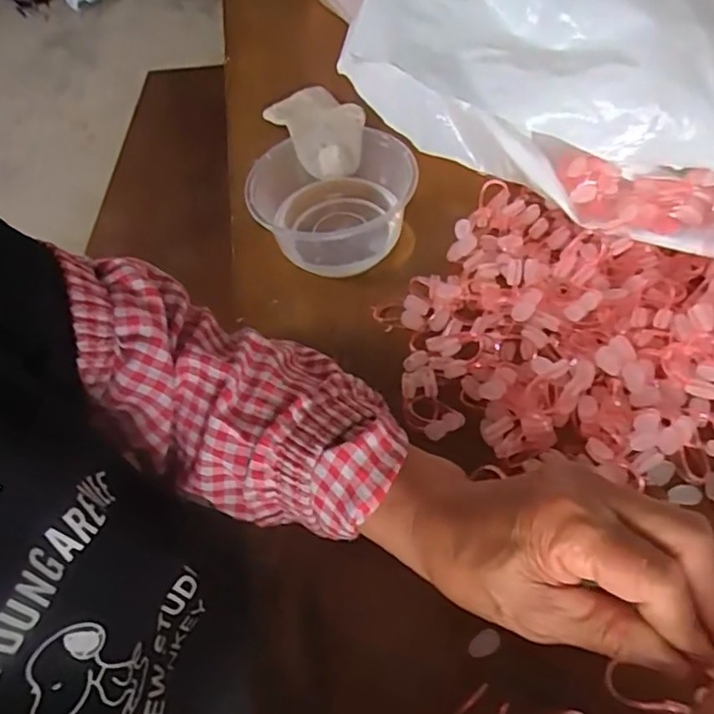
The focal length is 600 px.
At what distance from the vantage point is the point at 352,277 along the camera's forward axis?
0.446m

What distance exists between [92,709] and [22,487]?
0.100 m

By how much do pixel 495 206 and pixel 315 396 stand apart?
23.4 centimetres

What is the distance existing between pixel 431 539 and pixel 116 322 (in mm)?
184

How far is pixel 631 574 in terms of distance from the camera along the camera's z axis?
212 millimetres

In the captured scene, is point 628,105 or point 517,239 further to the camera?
point 517,239

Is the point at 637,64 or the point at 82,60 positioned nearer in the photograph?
the point at 637,64

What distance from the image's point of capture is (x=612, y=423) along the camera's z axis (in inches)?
13.22

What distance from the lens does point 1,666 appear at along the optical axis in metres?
0.209

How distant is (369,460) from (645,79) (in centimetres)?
27.7

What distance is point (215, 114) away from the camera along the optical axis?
105.3cm

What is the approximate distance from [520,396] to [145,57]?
6.280 feet

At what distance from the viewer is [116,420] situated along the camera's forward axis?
12.40 inches

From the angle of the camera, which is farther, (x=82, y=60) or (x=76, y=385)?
(x=82, y=60)

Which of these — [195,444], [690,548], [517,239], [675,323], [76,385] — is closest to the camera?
[690,548]

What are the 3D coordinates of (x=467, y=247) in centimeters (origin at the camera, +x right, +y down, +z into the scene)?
(7.7, -7.6, 41.5)

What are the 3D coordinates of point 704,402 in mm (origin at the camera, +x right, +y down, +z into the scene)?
(199, 26, 342)

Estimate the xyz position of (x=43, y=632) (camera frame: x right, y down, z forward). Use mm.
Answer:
(-115, 101, 219)

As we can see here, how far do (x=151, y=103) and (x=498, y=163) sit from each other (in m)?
0.827

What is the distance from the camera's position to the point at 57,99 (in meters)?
1.834

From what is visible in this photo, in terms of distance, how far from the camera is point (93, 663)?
0.791ft

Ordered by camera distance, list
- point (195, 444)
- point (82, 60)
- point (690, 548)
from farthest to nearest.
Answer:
1. point (82, 60)
2. point (195, 444)
3. point (690, 548)

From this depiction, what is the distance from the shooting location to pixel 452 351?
374 mm
